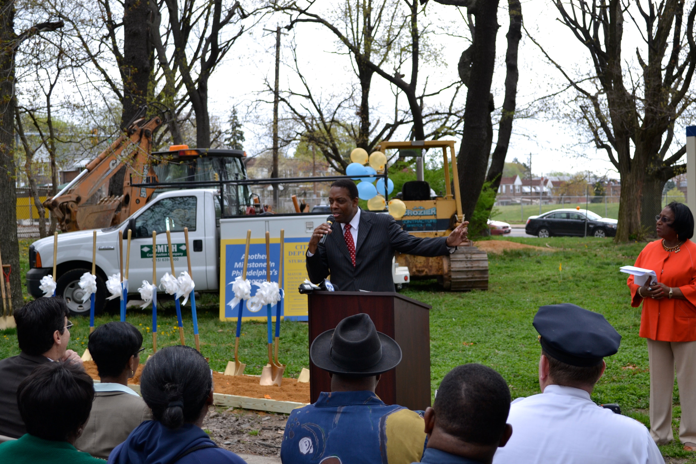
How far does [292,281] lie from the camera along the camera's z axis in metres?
9.76

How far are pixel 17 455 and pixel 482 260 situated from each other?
11489mm

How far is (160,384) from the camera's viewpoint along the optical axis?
2112 mm

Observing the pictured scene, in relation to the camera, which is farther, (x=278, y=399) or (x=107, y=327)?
(x=278, y=399)

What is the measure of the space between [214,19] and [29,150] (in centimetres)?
908

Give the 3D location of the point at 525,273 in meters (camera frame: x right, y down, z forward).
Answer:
(4.13, 0.97, 15.09)

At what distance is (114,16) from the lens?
20672 mm

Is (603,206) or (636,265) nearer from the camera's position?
(636,265)

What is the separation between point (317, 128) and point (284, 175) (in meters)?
30.8

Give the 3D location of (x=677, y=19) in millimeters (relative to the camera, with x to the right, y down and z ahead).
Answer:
(9240, -5946, 18125)

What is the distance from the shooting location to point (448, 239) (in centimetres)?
404

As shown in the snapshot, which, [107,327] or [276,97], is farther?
[276,97]

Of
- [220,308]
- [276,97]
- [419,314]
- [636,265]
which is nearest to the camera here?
[419,314]

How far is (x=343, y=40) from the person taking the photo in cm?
2038

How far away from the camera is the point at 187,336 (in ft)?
30.2

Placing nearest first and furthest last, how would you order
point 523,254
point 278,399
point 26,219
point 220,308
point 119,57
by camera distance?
point 278,399 → point 220,308 → point 119,57 → point 523,254 → point 26,219

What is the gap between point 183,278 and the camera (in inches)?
260

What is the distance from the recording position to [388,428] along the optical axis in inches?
84.5

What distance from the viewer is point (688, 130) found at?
10002 mm

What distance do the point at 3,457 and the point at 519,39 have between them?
20494 mm

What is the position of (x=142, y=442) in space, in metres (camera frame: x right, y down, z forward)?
(-0.65, 0.66, 2.04)

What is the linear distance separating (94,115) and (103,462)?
30.9ft

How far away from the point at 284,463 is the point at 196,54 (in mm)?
21410
